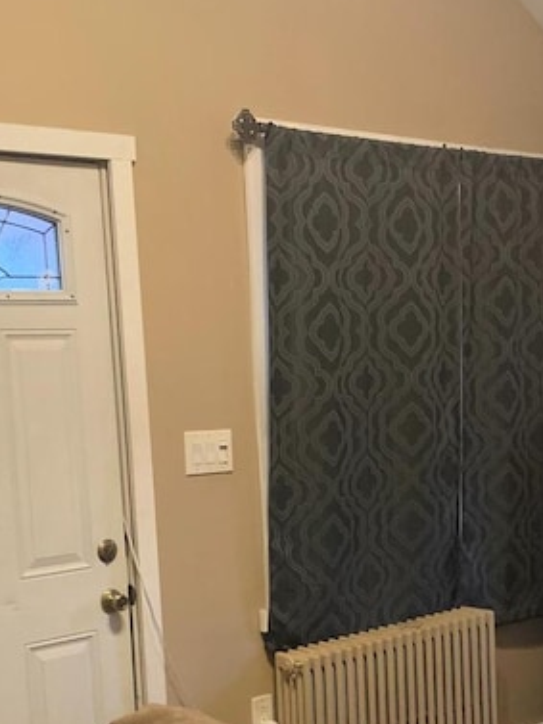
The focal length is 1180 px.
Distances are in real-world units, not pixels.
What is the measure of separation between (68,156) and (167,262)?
40cm

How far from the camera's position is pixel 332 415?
3.68m

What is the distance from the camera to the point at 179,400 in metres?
3.35

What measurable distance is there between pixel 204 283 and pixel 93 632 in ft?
3.42

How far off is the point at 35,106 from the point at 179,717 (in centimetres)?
175

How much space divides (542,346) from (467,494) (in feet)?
2.18

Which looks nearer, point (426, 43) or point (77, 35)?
point (77, 35)

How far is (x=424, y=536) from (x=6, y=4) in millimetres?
2060

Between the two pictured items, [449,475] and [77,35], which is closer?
[77,35]

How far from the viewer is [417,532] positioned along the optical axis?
390 centimetres

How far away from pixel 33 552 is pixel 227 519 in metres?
0.63

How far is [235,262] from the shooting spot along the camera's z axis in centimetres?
352

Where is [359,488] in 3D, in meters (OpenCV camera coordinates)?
(0.28, 0.41, 3.74)

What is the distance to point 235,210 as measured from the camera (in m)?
3.53

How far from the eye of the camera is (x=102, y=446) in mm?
3219

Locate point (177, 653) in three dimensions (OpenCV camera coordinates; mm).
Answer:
(-272, 839, 3315)

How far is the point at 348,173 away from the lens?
3.76 meters

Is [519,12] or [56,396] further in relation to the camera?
[519,12]

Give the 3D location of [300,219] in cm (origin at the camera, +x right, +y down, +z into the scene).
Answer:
(9, -42, 362)

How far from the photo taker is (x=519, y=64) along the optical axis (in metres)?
4.40

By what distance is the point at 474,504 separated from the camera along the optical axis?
4085 millimetres
